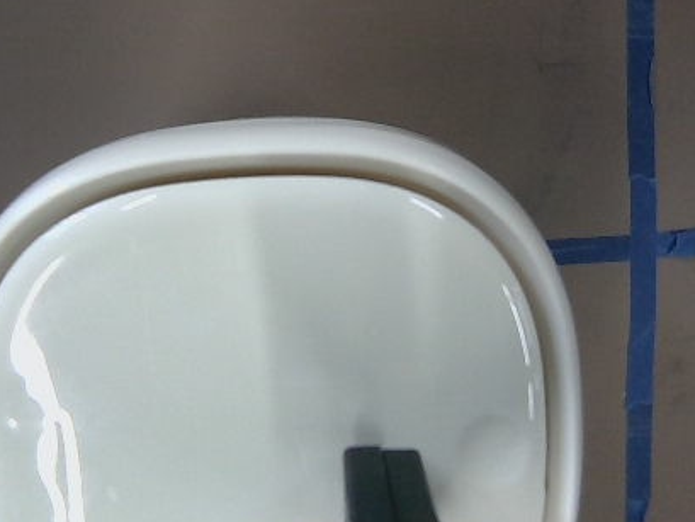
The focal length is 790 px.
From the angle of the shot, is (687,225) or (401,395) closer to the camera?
(401,395)

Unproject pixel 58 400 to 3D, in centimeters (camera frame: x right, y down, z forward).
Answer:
(-6.0, 2.9, 16.5)

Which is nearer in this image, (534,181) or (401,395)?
(401,395)

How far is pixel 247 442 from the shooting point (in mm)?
169

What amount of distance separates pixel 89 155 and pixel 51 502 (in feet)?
0.25

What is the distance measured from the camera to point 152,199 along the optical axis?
0.15 meters

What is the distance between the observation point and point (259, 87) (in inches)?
10.82

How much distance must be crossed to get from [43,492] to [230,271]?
6.4cm

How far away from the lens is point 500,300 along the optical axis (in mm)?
162

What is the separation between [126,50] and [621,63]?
17.6cm

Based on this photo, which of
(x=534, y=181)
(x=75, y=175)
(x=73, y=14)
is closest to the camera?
(x=75, y=175)

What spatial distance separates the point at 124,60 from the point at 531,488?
0.19 meters

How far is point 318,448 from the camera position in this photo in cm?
16.9

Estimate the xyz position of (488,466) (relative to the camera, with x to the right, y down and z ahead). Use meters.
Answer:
(0.030, 0.043, 0.170)

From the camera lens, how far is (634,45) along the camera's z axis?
0.28 metres

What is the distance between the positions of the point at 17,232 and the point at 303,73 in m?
0.14

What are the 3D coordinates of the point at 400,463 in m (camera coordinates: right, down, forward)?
(0.010, 0.039, 0.153)

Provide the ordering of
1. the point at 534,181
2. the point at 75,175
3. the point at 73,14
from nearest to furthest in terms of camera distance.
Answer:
the point at 75,175
the point at 73,14
the point at 534,181

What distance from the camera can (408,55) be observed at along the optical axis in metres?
0.28

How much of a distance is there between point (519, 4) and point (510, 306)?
0.15 m

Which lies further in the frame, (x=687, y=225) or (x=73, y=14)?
(x=687, y=225)

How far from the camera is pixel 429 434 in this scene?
0.553 ft

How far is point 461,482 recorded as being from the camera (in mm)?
170
